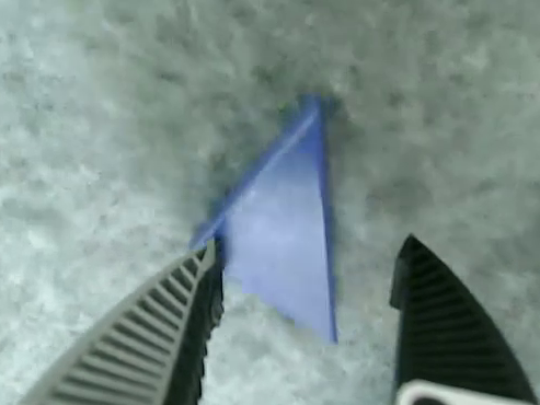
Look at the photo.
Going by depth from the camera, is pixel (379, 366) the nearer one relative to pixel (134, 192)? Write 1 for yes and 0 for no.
0

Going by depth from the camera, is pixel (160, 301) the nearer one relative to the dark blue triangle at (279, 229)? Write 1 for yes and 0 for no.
1

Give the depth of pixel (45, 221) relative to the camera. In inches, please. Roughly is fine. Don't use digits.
Five inches

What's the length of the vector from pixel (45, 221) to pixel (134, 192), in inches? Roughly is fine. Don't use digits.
One inch

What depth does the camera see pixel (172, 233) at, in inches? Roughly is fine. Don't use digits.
Five inches

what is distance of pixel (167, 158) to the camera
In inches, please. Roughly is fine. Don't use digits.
Five inches

